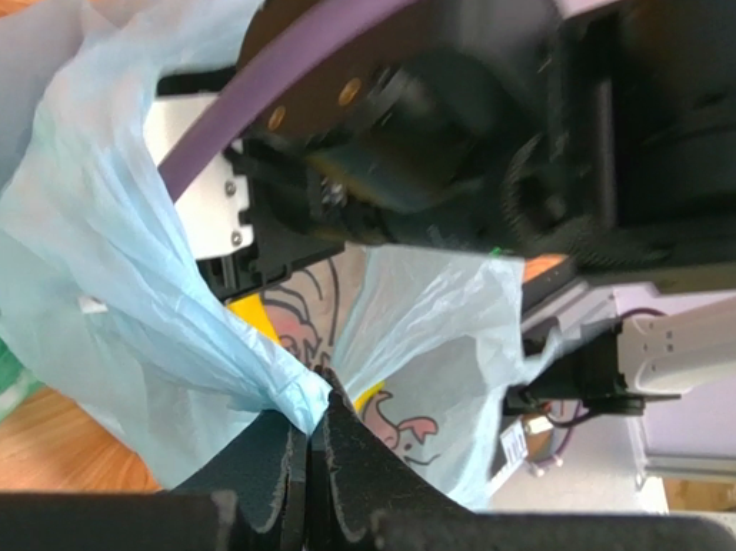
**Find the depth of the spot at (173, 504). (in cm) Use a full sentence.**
The distance between the lens and the spot at (173, 504) is 3.2 centimeters.

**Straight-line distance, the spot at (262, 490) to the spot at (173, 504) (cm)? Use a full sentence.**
As the crow flies, the spot at (262, 490) to the spot at (173, 504) is 4.6 centimeters.

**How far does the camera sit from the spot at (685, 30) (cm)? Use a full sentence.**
The z-distance from the camera to the spot at (685, 30) is 16.7 centimeters.

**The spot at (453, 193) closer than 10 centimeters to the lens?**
no

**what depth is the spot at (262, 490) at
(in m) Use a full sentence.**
The distance from the camera to the spot at (262, 490) is 0.076 meters.

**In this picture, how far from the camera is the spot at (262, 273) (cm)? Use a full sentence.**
In camera coordinates, the spot at (262, 273) has a depth of 26.4 centimeters.

